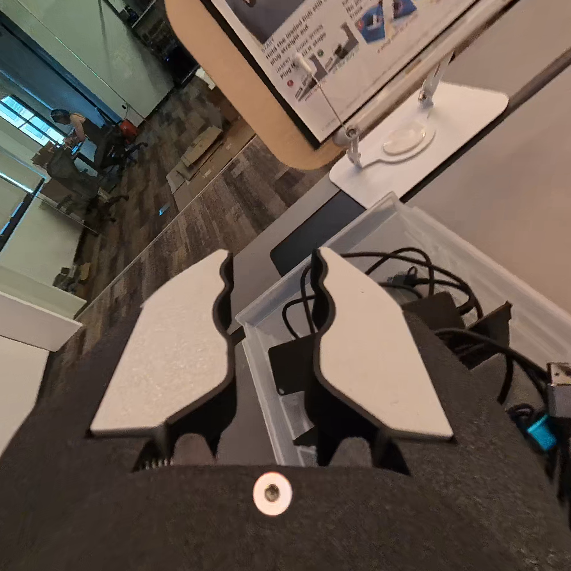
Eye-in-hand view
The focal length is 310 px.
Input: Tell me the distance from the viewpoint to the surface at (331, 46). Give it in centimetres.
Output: 31.2 cm
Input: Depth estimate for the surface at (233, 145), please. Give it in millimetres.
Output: 2835 mm
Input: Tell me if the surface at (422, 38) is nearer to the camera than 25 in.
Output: Yes
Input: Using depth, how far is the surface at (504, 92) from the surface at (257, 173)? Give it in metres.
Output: 2.026 m
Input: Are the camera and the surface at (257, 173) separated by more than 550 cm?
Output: No
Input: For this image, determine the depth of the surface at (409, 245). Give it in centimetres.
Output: 34.9 cm
